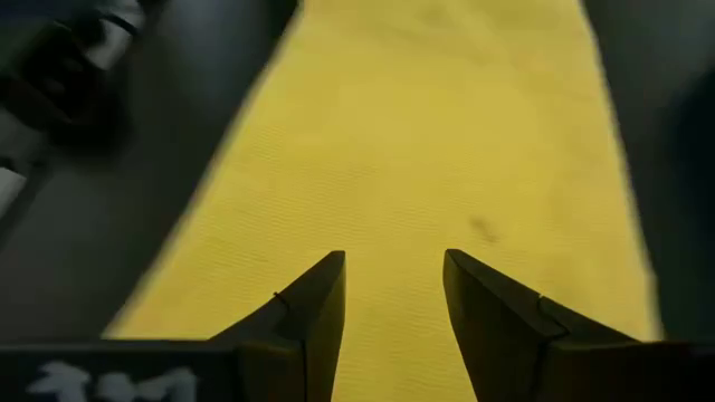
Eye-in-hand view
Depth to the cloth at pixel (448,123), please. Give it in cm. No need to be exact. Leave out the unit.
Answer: 21
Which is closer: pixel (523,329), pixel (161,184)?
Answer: pixel (523,329)
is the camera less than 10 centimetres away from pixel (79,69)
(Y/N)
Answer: N
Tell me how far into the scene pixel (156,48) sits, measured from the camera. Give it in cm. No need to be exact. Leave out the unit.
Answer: 25
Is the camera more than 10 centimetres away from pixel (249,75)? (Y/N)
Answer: Y
